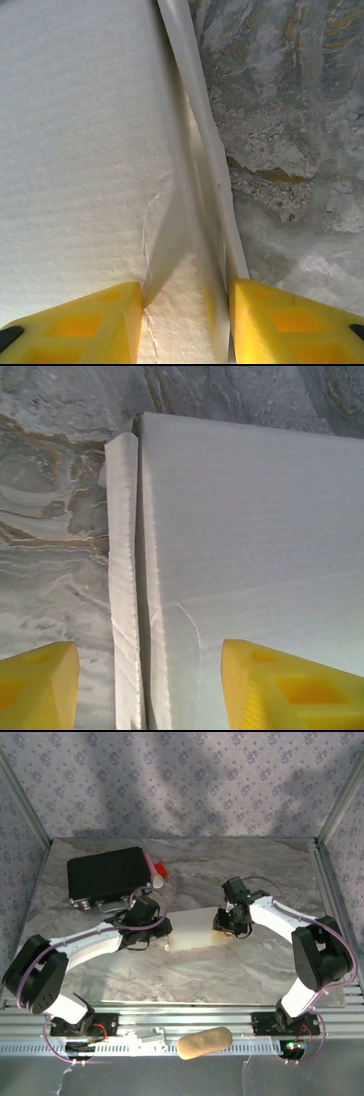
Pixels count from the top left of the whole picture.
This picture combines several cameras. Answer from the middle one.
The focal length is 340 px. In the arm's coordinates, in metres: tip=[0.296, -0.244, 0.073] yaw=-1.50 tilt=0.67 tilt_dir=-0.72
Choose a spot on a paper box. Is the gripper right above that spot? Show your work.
Paper box: pixel (280, 538)
Spot straight below the gripper: (80, 615)
Gap right in the picture ~ 0.081 m
Gap up in the picture ~ 0.031 m
Picture right, in the arm's axes = (cos(yaw), sin(yaw)) = (cos(-1.50), sin(-1.50)) = (0.071, -0.997)
Picture up, in the arm's axes = (-sin(yaw), cos(yaw)) = (0.997, 0.071)
Move = gap right * picture right + gap up * picture up = 0.081 * (0.071, -0.997) + 0.031 * (0.997, 0.071) = (0.037, -0.079) m
Goal = tip + move = (0.296, -0.244) + (0.037, -0.079) = (0.333, -0.323) m
Length of the move = sqrt(0.037**2 + (-0.079)**2) = 0.087 m
Lined up (within 0.02 m)? 0.087 >= 0.02, so no
